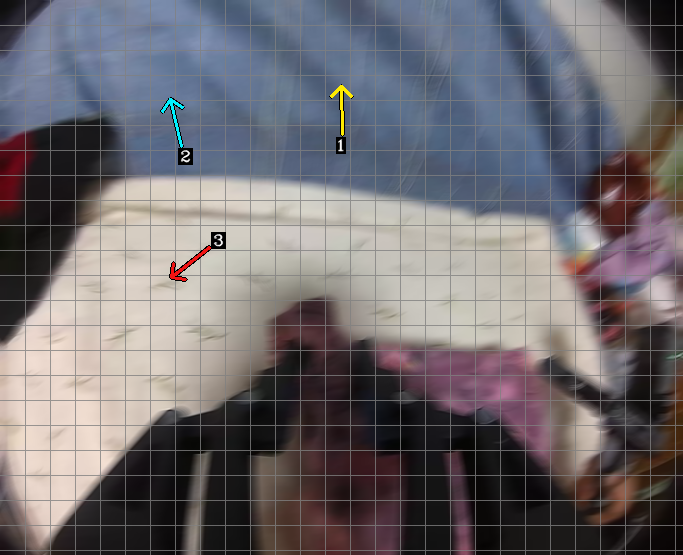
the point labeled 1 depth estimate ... 20 cm.
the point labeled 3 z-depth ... 18 cm.
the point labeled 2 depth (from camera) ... 17 cm.
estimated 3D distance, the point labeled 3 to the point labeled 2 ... 17 cm.
